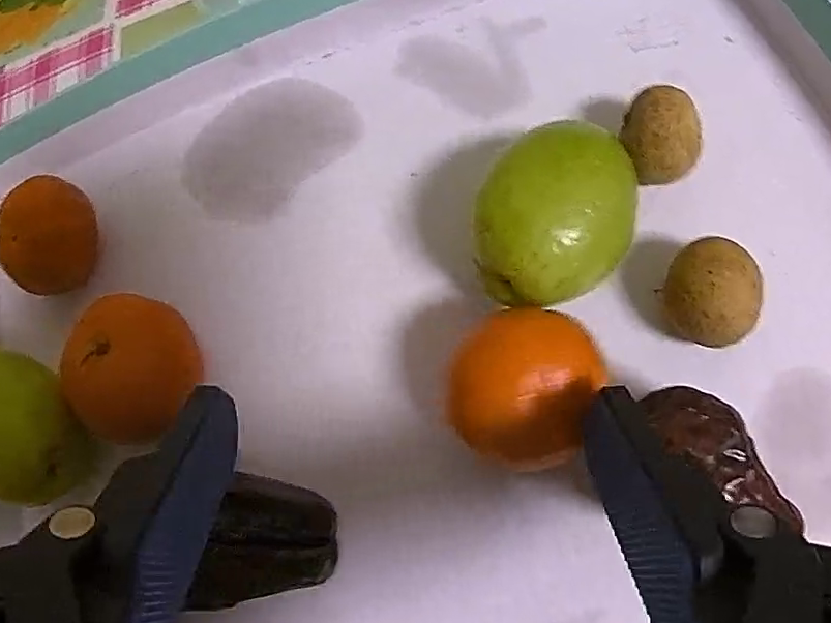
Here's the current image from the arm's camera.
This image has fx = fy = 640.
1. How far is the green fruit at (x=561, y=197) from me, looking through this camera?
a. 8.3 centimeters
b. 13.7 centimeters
b
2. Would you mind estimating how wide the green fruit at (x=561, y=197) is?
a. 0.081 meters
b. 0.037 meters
b
